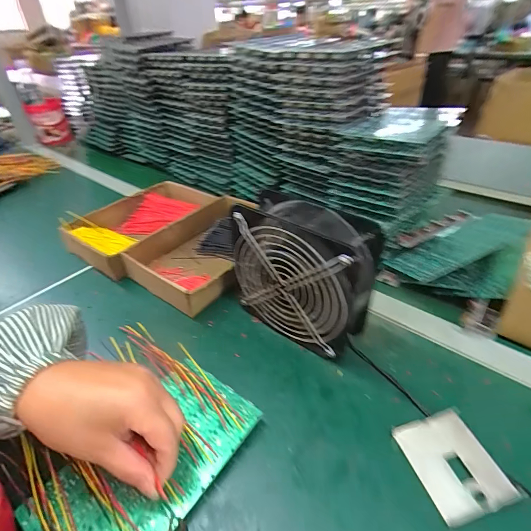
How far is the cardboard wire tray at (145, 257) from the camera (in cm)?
53.8
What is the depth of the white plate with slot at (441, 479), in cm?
26.7
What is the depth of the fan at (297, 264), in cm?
35.7
